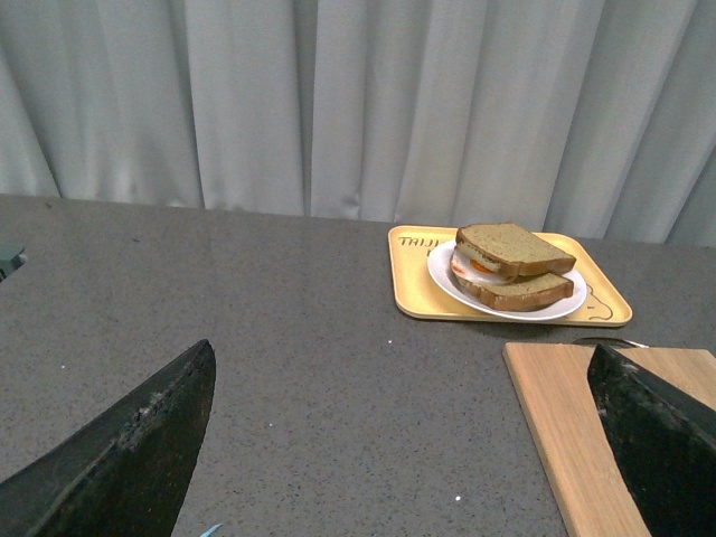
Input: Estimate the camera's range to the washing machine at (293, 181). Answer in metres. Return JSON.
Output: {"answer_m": null}
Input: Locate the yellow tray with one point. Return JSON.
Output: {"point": [416, 280]}
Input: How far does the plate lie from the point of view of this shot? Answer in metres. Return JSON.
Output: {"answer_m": 0.585}
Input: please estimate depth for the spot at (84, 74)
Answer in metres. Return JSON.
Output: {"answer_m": 0.653}
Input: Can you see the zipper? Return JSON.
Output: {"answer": false}
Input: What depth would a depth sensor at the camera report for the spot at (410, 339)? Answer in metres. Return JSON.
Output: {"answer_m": 0.517}
